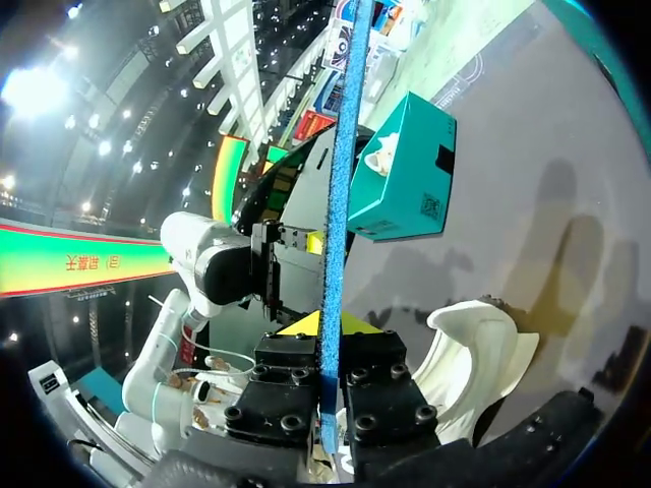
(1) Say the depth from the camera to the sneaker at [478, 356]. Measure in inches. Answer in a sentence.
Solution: Seen from the camera, the sneaker at [478, 356] lies at a depth of 4.7 inches.
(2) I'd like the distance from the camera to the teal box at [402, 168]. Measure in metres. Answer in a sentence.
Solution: The teal box at [402, 168] lies at roughly 0.361 metres from the camera.
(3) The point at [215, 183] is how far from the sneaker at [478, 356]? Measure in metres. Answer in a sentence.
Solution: The distance of the sneaker at [478, 356] from the point at [215, 183] is about 7.527 metres.
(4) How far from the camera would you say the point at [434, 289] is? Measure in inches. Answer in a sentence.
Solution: Relative to the camera, the point at [434, 289] sits at a depth of 13.3 inches.
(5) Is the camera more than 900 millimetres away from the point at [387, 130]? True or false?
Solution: false
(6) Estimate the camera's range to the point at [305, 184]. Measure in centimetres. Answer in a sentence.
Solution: The distance between the lens and the point at [305, 184] is 265.1 centimetres.
